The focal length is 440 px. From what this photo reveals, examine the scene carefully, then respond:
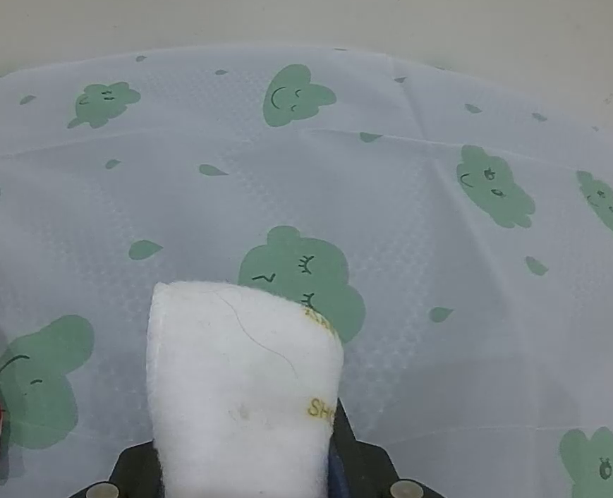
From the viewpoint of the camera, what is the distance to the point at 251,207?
18.6cm

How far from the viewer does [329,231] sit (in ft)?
0.586

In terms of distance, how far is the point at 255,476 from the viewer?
7.5 cm

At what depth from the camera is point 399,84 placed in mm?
284

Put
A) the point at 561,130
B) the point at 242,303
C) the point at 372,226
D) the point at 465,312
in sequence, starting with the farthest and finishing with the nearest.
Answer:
the point at 561,130 > the point at 372,226 > the point at 465,312 > the point at 242,303

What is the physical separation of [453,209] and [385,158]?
0.046 metres

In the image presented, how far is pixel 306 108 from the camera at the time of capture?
0.252 metres

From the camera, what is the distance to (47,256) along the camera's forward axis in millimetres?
160

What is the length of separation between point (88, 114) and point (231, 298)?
0.699 feet

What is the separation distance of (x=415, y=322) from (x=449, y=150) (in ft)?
0.408

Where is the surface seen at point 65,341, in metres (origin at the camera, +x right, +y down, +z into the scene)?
(-0.083, 0.031, 0.132)

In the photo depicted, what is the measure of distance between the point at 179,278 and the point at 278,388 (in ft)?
0.262

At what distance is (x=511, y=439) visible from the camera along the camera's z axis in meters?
0.119

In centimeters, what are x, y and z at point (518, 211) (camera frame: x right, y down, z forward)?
(10.8, -2.1, 20.3)

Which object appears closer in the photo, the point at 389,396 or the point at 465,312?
the point at 389,396

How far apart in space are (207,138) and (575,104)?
1.035 ft

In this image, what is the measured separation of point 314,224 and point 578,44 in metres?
0.299

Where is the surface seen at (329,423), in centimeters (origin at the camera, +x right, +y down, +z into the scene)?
(0.6, 3.9, 9.2)

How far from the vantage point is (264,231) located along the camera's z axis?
17.6 centimetres

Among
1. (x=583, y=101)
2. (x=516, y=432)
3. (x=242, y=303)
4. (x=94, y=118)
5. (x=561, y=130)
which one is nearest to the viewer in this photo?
(x=242, y=303)

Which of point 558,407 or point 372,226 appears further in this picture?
point 372,226

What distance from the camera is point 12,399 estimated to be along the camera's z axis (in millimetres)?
113

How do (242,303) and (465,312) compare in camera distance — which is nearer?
(242,303)
